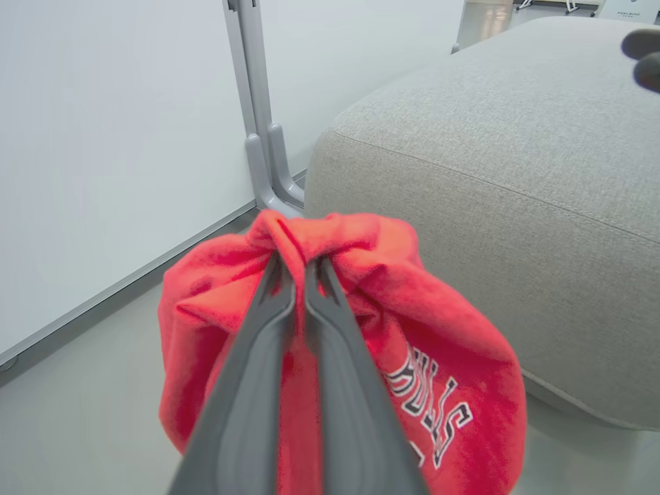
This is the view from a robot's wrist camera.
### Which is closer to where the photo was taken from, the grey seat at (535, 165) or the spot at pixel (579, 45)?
the grey seat at (535, 165)

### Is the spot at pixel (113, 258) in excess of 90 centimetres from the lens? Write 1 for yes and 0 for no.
0

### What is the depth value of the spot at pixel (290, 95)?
around 75.1 centimetres

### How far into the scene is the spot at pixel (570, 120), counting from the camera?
around 43.1 centimetres

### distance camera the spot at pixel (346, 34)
around 80.2 centimetres

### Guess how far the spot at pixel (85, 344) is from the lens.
around 58.3 centimetres

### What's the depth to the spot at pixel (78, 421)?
around 48.3 centimetres

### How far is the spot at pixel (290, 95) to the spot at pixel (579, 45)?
around 58.7 centimetres

